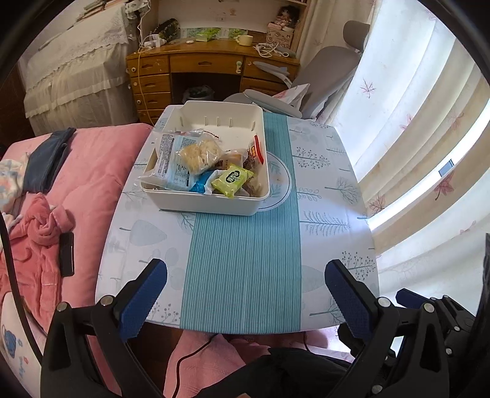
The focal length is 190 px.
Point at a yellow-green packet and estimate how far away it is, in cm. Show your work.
Position in the image: (231, 181)
Endpoints: (221, 171), (240, 189)
Span in pixels = √((240 − 221)² + (189 − 171)²) = 26 px
Actual span ≈ 5.0 cm
Distance from the camera = focal length × actual span ÷ span in pixels = 190 × 5.0 ÷ 26 = 36.5 cm
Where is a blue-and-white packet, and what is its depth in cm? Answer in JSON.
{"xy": [171, 162], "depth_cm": 33.3}
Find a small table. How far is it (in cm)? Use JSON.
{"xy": [245, 260], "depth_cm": 37.1}
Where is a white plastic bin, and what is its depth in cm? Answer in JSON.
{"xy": [211, 203], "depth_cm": 37.4}
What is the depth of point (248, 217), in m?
0.419
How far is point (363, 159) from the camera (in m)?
0.524
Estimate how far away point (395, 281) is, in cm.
35.0
